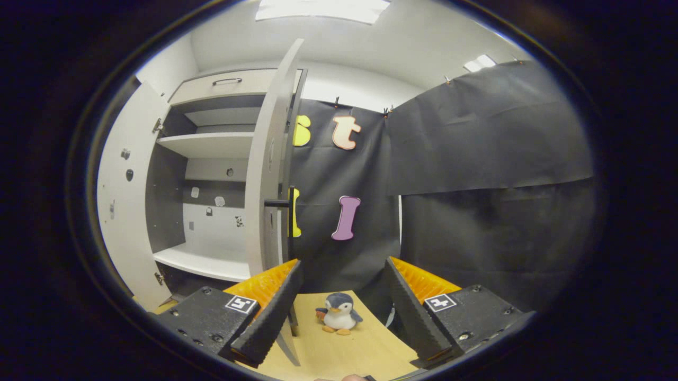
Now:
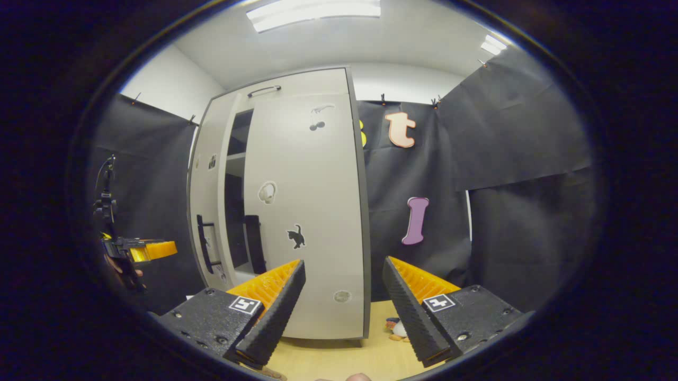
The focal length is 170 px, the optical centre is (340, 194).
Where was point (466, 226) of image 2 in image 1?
[396, 229]
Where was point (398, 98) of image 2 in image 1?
[351, 103]
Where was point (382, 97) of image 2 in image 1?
[336, 100]
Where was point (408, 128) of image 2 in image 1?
[352, 131]
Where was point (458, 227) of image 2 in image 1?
[388, 228]
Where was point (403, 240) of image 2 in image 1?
[333, 235]
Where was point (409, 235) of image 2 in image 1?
[339, 231]
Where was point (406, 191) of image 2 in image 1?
[339, 190]
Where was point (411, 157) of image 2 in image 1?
[349, 159]
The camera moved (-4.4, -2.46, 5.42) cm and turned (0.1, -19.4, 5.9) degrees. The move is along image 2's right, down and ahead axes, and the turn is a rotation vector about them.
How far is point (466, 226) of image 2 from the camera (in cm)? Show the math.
In image 1: (396, 229)
Lens distortion: too large to triangulate
Estimated depth ~ 84.0 cm
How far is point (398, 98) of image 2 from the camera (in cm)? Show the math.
In image 1: (351, 103)
Lens distortion: too large to triangulate
Estimated depth ~ 103.7 cm
